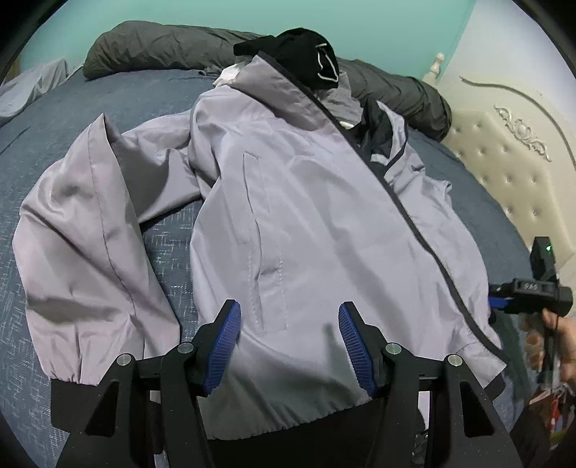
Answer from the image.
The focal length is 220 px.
- Can you tell me which is farther away, the black garment at <306, 57> or point <436, 259>?
= black garment at <306, 57>
- I'm trying to tell which is farther from the camera, point <250, 422> or the jacket at <306, 216>.
= jacket at <306, 216>
- What's the camera's distance to point <291, 356> (cm)? Just the number.
= 12.0
- Am I right that point <460, 213> is closer to the camera than point <160, 152>, or not?
= no
- Pick the farther one: point <385, 159> or point <292, 287>.
= point <385, 159>
- What's the distance between the jacket at <306, 216> and the black garment at <306, 57> (cm)? Just the number.
= 48.3
